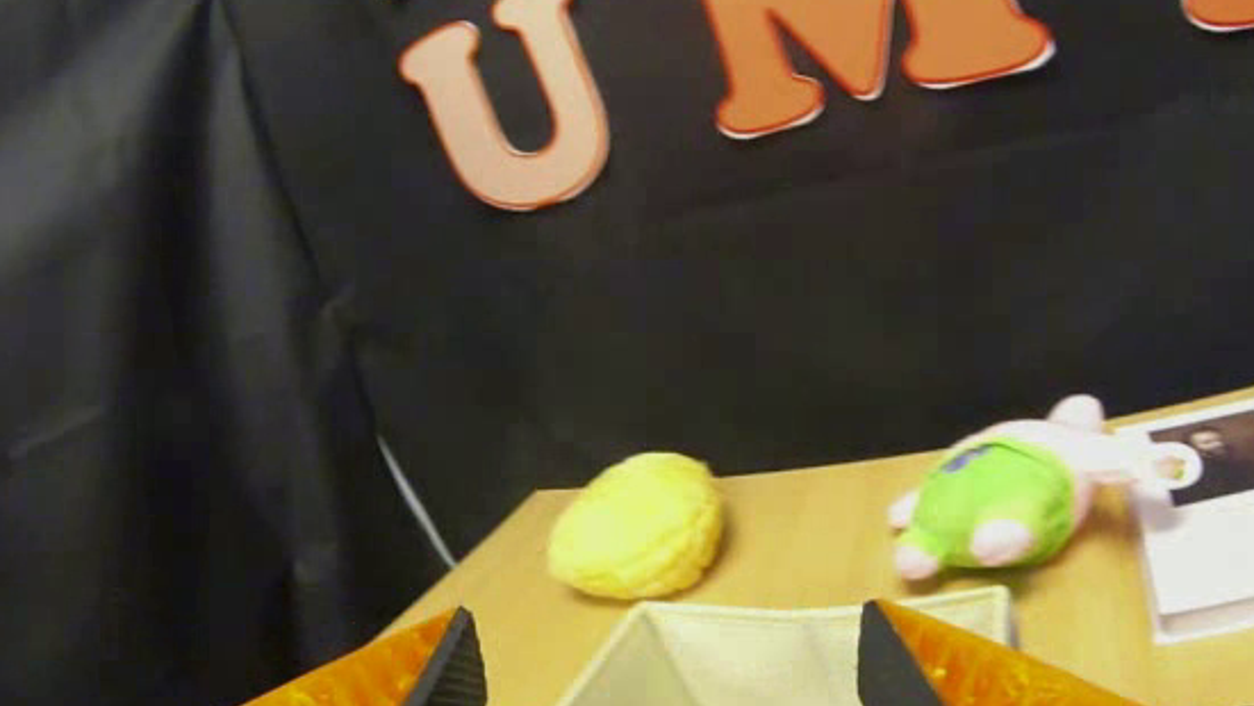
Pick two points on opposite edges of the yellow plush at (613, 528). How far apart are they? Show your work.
Actual size ≈ 15.3 cm
Edge pixels: (551, 528), (729, 528)
Size in the image = 729 - 551 = 178 px
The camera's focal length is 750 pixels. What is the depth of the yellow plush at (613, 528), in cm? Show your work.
Distance from the camera = focal length × actual size / size in the image = 750 × 15.3 / 178 = 64.5 cm
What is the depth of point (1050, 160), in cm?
63.7
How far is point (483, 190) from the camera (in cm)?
89.9
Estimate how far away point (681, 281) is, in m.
0.831
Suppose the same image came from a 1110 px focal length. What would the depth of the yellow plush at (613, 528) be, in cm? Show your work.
Distance from the camera = focal length × actual size / size in the image = 1110 × 15.3 / 178 = 95.4 cm
